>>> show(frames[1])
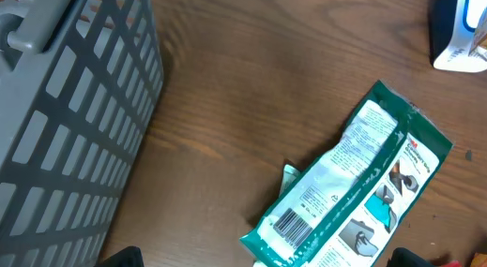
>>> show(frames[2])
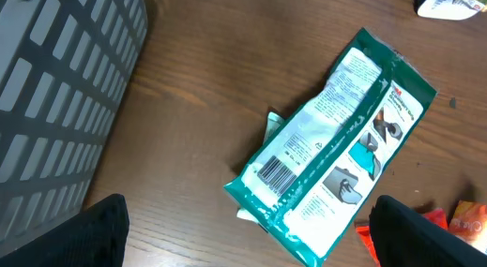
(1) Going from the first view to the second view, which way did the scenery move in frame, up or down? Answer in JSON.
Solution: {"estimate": "up"}
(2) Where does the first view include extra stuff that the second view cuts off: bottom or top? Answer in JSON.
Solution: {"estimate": "top"}
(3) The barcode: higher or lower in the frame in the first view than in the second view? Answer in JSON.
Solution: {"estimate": "lower"}
